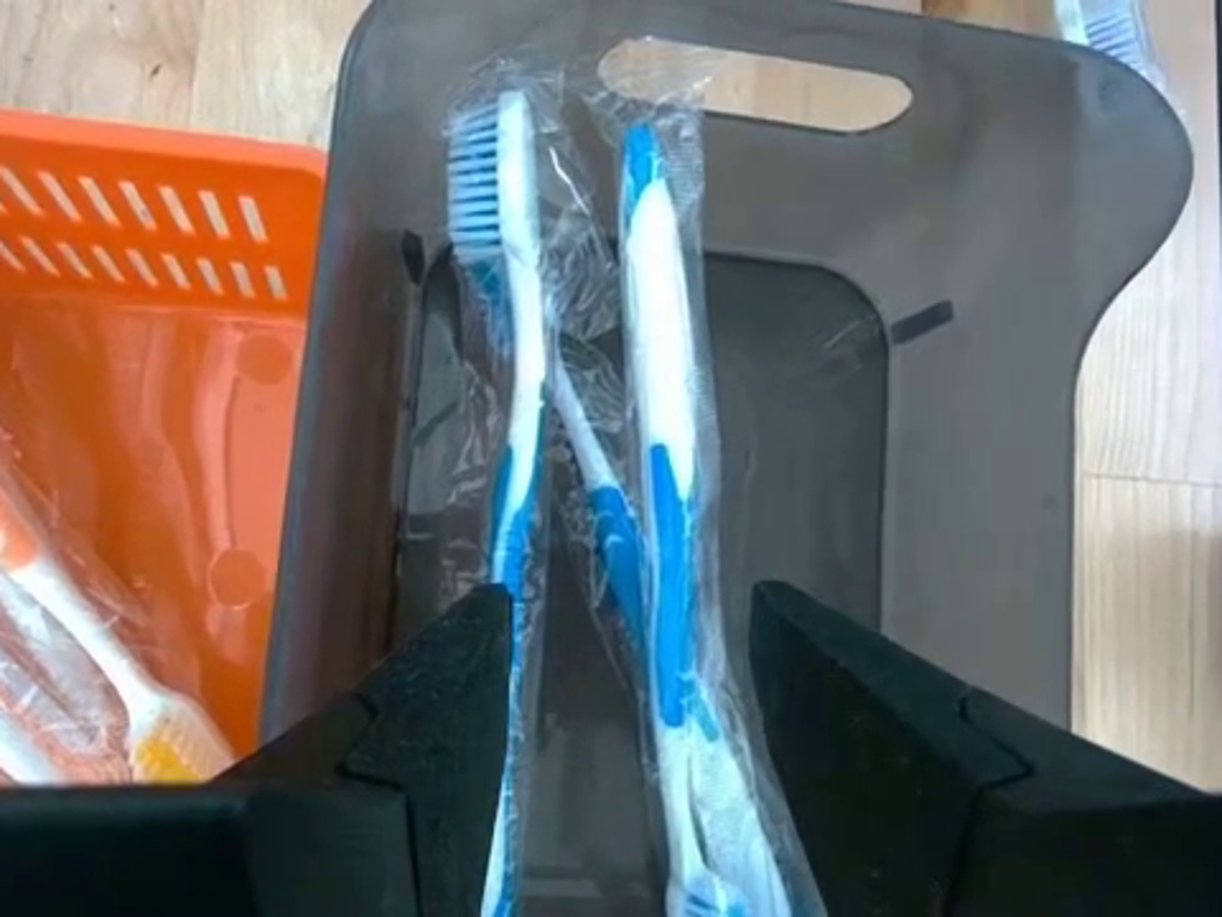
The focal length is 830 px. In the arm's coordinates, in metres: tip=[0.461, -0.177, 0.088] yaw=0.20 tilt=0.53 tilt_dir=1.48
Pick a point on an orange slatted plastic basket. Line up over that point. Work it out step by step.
Orange slatted plastic basket: pixel (110, 332)
Where the gripper would land: (535, 607)
Error right in the image: about -0.098 m
Error up in the image: about 0.062 m
Image right, in the arm's axes = (cos(yaw), sin(yaw)) = (cos(0.20), sin(0.20)) = (0.980, 0.199)
Image up, in the arm's axes = (-sin(yaw), cos(yaw)) = (-0.199, 0.980)
Move = error right * image right + error up * image up = -0.098 * (0.980, 0.199) + 0.062 * (-0.199, 0.980) = (-0.108, 0.041) m
Target = tip + move = (0.461, -0.177) + (-0.108, 0.041) = (0.353, -0.136) m
Length of the move = sqrt((-0.108)^2 + 0.041^2) = 0.116 m
Lined up to begin with (within 0.02 m)? 0.116 >= 0.02, so no
